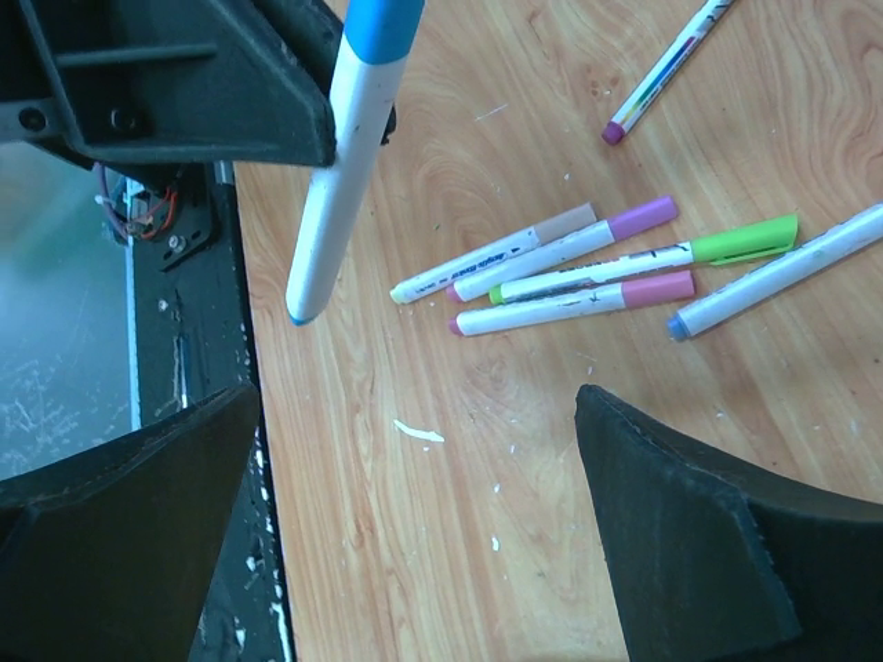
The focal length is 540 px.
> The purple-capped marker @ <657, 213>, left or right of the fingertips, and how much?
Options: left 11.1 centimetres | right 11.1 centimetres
right 11.1 centimetres
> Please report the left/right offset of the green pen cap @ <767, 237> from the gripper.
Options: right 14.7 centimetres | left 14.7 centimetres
right 14.7 centimetres
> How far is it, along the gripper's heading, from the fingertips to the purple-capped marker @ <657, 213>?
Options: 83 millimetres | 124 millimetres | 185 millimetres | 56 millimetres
124 millimetres
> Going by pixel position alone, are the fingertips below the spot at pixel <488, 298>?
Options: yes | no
yes
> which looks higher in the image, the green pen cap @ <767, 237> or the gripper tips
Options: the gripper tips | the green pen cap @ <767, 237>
the green pen cap @ <767, 237>
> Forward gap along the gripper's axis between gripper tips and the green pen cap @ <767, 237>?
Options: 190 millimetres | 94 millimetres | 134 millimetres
94 millimetres
